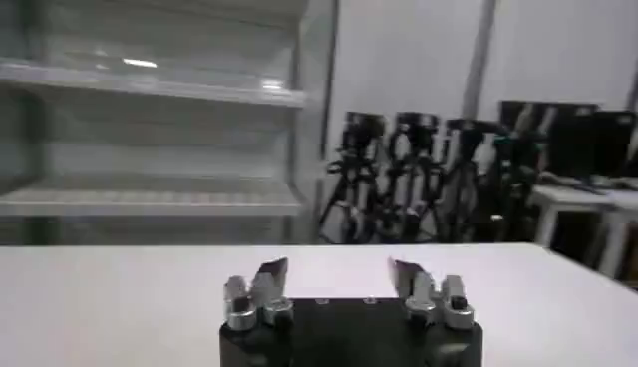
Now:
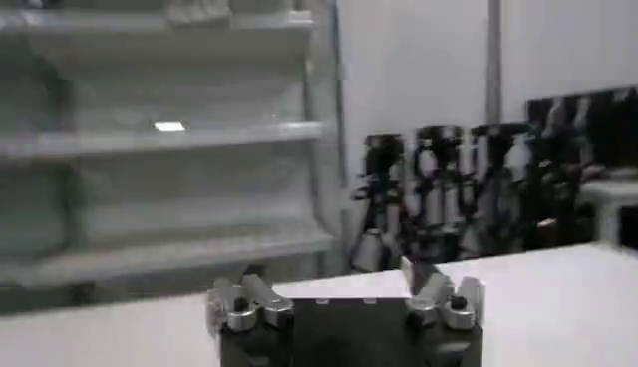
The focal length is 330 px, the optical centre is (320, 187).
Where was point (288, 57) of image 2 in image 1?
[283, 19]
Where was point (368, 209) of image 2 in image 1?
[339, 182]
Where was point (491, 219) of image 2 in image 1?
[451, 207]
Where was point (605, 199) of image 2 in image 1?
[551, 204]
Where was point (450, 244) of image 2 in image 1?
[410, 225]
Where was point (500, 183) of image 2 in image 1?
[465, 176]
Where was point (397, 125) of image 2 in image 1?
[378, 107]
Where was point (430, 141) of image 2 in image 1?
[407, 126]
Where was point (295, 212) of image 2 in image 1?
[270, 176]
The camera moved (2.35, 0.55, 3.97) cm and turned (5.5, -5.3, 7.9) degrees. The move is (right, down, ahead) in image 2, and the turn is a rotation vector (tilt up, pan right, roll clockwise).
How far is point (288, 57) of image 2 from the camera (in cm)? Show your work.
Match in image 1: (283, 19)
Lens distortion: small
Without the rotation = (283, 19) rotated by (-5.5, 5.3, -7.9) degrees = (295, 63)
Shift in x = 295 − 288 = 7 px, too small to triangulate
Depth ≈ 134.6 cm
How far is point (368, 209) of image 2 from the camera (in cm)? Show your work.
Match in image 1: (339, 182)
Lens distortion: small
Without the rotation = (339, 182) rotated by (-5.5, 5.3, -7.9) degrees = (371, 209)
Shift in x = 371 − 368 = 3 px, too small to triangulate
Depth ≈ 132.2 cm
